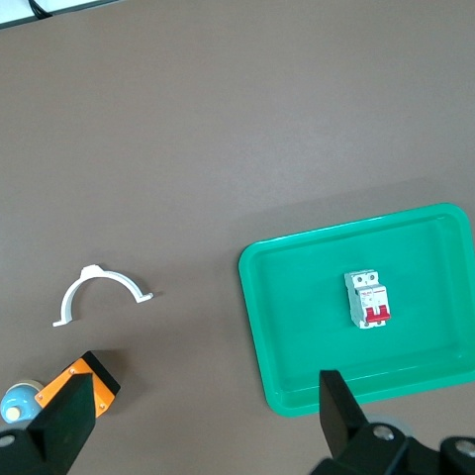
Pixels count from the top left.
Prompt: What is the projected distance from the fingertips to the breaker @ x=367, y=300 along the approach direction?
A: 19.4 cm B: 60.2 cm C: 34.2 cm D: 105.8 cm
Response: C: 34.2 cm

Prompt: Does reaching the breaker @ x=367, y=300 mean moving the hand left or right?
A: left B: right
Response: B: right

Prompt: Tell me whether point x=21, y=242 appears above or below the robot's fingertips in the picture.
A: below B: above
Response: B: above

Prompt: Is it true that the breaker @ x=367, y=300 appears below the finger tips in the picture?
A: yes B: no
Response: B: no

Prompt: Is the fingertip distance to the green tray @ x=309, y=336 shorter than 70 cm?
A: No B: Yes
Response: B: Yes

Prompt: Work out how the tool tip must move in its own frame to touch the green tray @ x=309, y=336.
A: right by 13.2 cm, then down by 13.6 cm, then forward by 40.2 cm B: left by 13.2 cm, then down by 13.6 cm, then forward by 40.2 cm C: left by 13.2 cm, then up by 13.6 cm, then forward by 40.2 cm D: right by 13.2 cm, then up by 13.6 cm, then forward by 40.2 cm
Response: A: right by 13.2 cm, then down by 13.6 cm, then forward by 40.2 cm

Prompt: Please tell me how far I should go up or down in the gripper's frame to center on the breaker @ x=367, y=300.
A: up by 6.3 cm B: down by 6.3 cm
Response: B: down by 6.3 cm

